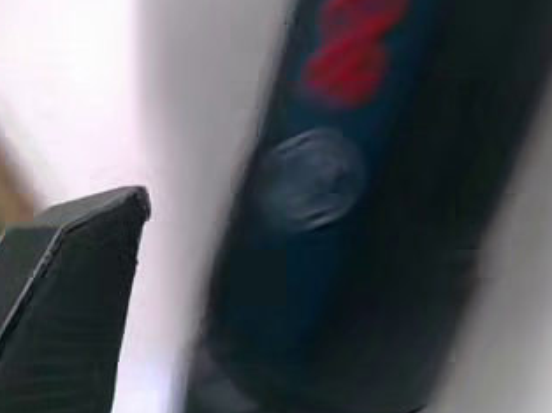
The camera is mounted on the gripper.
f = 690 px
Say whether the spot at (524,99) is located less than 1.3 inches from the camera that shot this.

nope

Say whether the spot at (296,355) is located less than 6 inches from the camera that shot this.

yep

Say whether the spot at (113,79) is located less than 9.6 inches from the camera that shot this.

yep

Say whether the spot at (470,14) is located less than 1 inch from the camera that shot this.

nope

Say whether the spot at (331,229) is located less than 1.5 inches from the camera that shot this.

nope

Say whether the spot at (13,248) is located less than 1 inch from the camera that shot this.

nope

